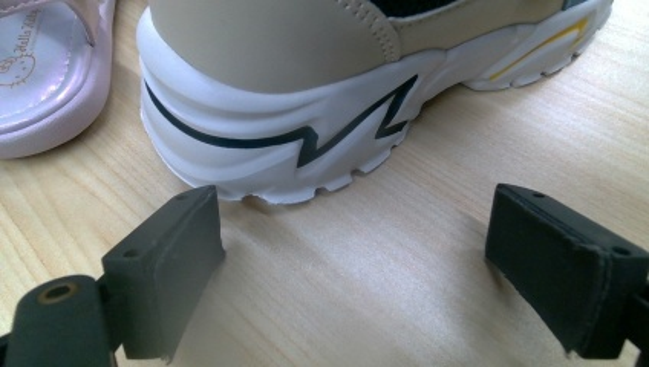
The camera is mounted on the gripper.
Does the spot at pixel (170, 68) sit beyond the 6 cm mark from the camera? (Y/N) Y.
Tell me how far into the scene the spot at pixel (81, 115) sits, measured from the camera. (Unit: centimetres) 11.5 cm.
How far back from the lens is the spot at pixel (354, 291) (centimetres)? 9.6 cm.
Under 7 cm from the camera, the spot at pixel (410, 75)? (Y/N) N.
is the spot at pixel (181, 288) closer than 10 cm to the camera
(Y/N) Y.
